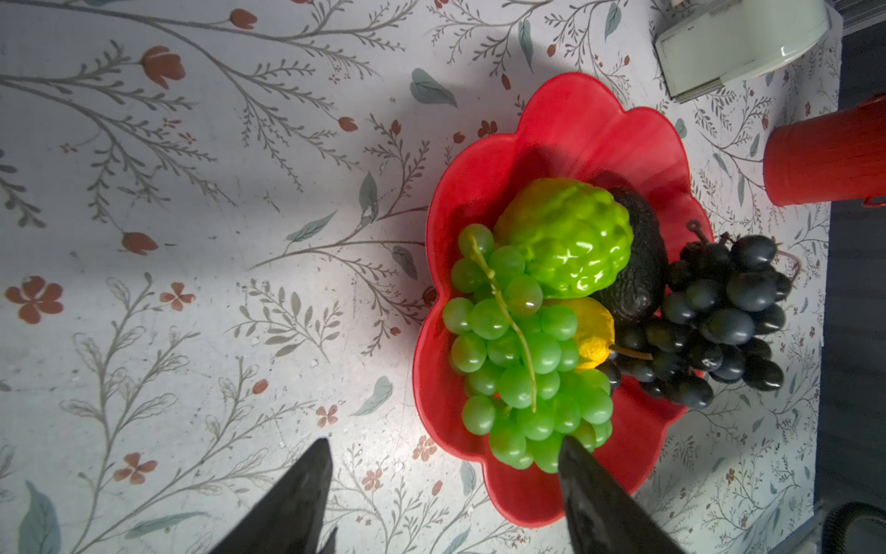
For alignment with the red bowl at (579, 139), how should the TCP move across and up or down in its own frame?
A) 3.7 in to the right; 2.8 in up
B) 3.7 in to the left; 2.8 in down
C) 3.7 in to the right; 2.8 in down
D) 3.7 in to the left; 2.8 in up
A) 3.7 in to the right; 2.8 in up
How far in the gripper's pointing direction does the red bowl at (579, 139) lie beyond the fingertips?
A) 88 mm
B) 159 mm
B) 159 mm
